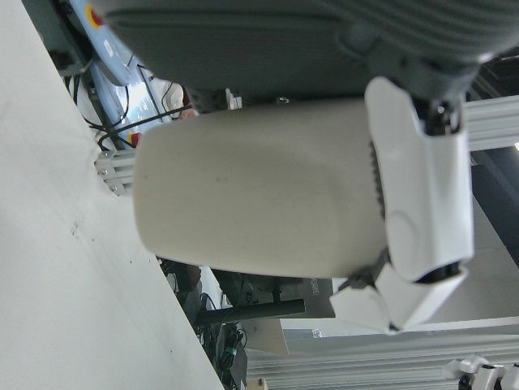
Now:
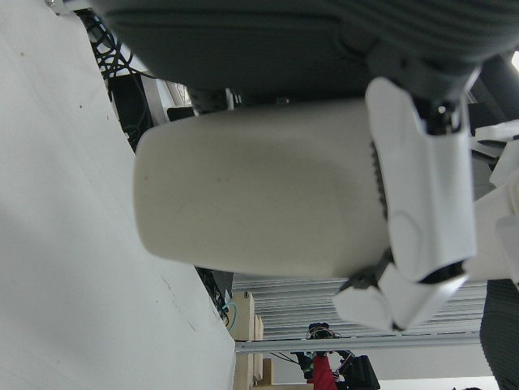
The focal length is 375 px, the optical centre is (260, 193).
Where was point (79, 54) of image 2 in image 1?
[130, 218]
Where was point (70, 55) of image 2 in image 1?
[125, 222]
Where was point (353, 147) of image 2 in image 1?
moved
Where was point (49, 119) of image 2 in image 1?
[109, 287]
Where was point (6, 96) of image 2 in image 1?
[81, 283]
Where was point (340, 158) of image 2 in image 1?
moved
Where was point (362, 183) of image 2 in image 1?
moved
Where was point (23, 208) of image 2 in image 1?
[90, 376]
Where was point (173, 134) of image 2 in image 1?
moved
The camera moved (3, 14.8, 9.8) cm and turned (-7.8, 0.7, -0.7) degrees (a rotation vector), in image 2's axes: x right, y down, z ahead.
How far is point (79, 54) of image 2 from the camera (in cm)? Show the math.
Match in image 1: (130, 218)
Lens distortion: small
With the camera's turn undone = (130, 218) rotated by (7.8, -0.7, 0.7) degrees = (125, 165)
Shift in y = 165 - 54 = 111 px
Pixels from centre = 165 - 193 = -28 px
Depth = (focal length · move down - pixels from centre · move ahead) / shift = (375 · 14.8 - (-28) · 9.8) / 111 = (5550 - (-274.4)) / 111 = 5824.4 / 111 = 52.5 cm
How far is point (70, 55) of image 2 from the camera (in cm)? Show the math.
Match in image 1: (125, 222)
Lens distortion: small
With the camera's turn undone = (125, 222) rotated by (7.8, -0.7, 0.7) degrees = (120, 169)
Shift in y = 169 - 55 = 114 px
Pixels from centre = 169 - 193 = -24 px
Depth = (focal length · move down - pixels from centre · move ahead) / shift = (375 · 14.8 - (-24) · 9.8) / 114 = (5550 - (-235.2)) / 114 = 5785.2 / 114 = 50.7 cm
